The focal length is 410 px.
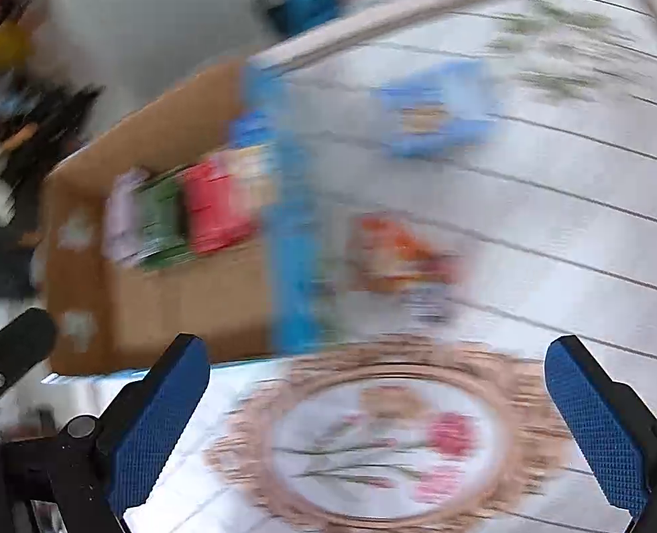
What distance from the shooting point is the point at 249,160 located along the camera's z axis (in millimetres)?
334

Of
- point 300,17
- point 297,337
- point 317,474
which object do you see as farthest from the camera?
point 300,17

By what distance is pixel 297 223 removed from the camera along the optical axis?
0.989 feet

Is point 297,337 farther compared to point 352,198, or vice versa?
point 352,198

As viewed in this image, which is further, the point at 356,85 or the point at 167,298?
the point at 167,298

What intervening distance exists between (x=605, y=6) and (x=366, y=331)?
1.318 ft

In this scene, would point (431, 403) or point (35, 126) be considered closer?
point (431, 403)

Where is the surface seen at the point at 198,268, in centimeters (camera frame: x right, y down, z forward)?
(-13.7, 0.4, 42.4)

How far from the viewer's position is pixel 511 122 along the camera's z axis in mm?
318

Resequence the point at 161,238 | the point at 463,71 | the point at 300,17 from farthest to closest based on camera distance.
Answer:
the point at 300,17, the point at 161,238, the point at 463,71

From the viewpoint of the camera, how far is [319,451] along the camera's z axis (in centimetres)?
36.0

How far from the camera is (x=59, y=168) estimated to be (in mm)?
415

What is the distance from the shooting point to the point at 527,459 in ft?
0.95

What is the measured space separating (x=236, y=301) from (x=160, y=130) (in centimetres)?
19.4

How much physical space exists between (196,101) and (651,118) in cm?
42.5

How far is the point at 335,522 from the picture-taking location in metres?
0.35

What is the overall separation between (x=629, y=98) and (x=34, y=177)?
2.14 meters

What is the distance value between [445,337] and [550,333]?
86 millimetres

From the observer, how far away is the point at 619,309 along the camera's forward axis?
271 mm

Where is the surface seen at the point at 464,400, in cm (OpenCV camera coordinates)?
(10.8, 11.3, 31.5)

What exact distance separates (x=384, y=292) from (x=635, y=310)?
0.21 meters

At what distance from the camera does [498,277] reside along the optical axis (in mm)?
314

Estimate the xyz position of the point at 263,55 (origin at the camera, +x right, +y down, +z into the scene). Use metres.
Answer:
(-0.080, -0.240, 0.429)
